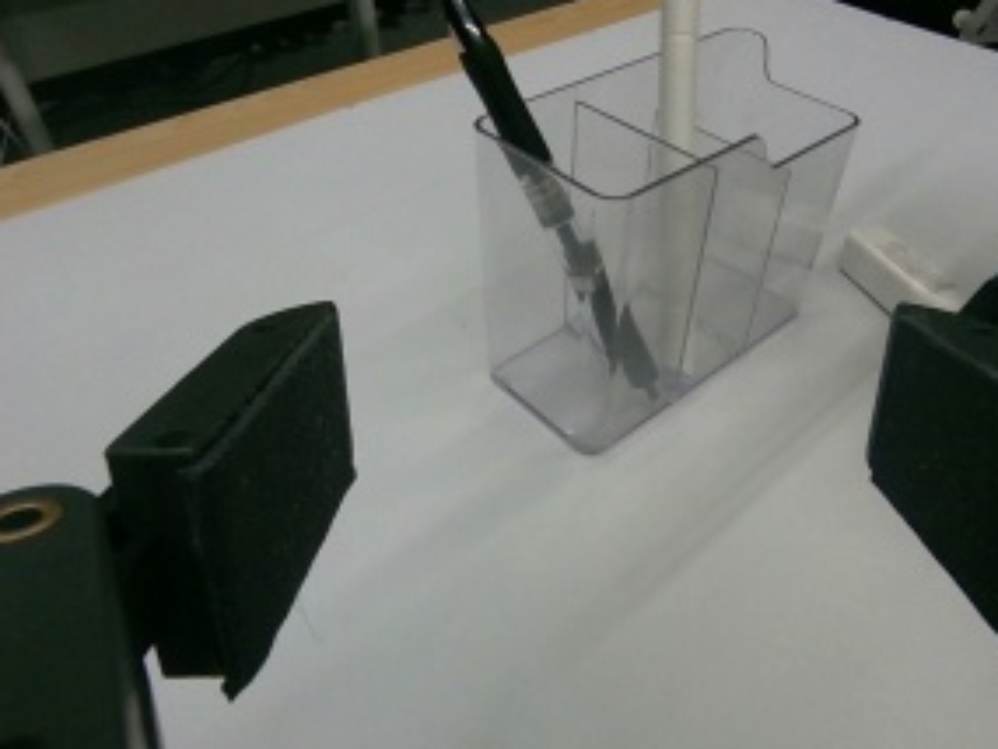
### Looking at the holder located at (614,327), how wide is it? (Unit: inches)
About 5.2 inches, judging by the image.

